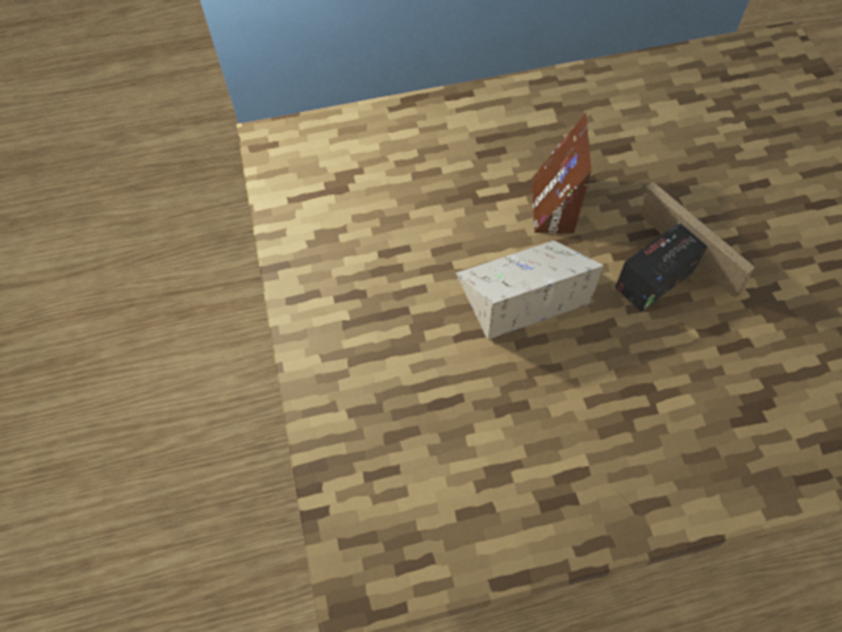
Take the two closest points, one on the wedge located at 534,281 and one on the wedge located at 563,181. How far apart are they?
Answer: 1.2 cm.
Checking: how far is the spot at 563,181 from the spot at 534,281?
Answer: 15.7 cm.
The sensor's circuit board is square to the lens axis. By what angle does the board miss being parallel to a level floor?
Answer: 30°.
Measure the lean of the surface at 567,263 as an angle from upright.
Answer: 50°.
